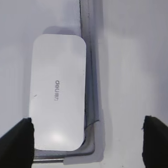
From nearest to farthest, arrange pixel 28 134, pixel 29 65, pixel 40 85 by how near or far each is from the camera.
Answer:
1. pixel 28 134
2. pixel 40 85
3. pixel 29 65

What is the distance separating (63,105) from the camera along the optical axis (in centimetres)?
24.9

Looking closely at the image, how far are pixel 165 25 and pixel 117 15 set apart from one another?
6.7 centimetres

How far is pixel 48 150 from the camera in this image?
266 millimetres

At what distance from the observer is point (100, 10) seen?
29.9 centimetres

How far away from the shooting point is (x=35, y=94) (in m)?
0.250

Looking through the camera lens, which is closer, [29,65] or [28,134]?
[28,134]

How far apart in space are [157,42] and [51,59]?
0.467 ft

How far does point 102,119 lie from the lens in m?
0.283

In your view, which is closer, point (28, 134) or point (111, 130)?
point (28, 134)

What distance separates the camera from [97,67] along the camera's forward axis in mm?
290

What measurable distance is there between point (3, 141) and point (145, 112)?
22.2cm

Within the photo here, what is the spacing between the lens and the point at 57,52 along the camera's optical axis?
26.1 centimetres

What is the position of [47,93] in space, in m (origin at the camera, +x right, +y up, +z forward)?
(-0.042, -0.011, 0.250)

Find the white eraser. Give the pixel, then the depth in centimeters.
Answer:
[57, 97], 25.0 centimeters

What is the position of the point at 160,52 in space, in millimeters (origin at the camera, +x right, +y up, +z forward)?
(101, 42, 292)

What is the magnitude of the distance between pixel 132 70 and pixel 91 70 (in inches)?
2.12

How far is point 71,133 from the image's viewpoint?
0.247 m
